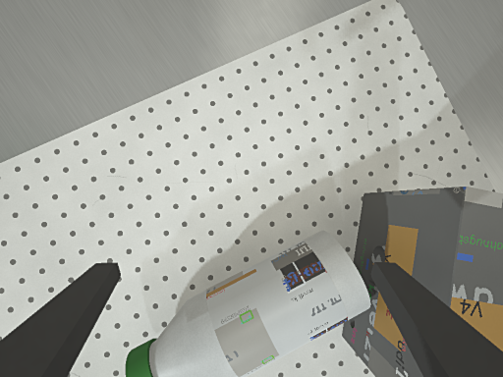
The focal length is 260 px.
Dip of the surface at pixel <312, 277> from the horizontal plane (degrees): 28
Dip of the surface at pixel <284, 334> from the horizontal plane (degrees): 13
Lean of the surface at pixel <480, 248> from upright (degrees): 90
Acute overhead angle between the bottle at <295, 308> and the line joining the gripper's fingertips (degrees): 26
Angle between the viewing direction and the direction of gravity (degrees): 5
